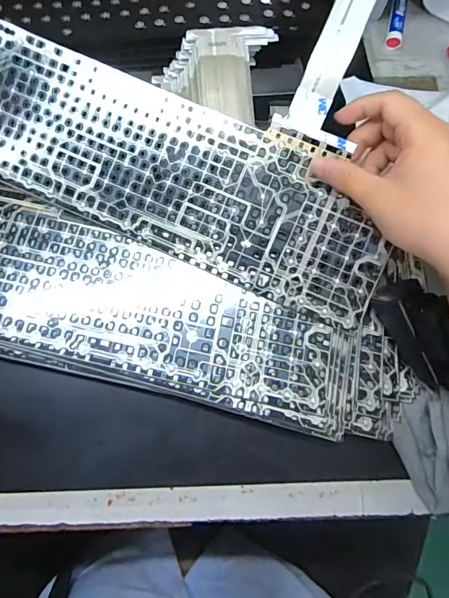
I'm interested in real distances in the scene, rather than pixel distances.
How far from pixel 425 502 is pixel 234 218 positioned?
237 mm

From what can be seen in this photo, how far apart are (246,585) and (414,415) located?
0.25 meters

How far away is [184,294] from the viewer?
0.32 meters

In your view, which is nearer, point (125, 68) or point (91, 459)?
point (91, 459)

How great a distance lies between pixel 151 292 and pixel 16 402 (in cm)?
12.6

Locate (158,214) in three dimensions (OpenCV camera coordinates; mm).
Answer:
(-54, -71, 316)

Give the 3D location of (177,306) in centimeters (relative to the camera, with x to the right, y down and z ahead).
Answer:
(-3.8, 0.2, 31.6)

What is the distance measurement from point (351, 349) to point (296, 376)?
47 mm

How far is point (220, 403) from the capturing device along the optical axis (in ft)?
1.00

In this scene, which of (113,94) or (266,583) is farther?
(266,583)

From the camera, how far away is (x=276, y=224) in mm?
313

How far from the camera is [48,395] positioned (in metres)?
0.31

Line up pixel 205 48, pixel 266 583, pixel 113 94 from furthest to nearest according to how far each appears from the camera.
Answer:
pixel 266 583 → pixel 205 48 → pixel 113 94

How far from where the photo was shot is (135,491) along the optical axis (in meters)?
0.31

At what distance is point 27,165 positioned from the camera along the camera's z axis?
1.005 ft

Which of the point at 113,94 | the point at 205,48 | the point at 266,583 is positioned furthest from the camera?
the point at 266,583

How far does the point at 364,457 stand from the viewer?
32.5 cm

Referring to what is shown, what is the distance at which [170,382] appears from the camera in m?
0.31

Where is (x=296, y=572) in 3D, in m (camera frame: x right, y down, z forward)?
(0.070, 0.269, 0.482)

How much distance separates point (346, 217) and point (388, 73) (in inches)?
8.31

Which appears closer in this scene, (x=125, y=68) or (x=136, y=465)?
(x=136, y=465)

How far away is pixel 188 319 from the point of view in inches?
12.40

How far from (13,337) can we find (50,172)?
0.429 feet
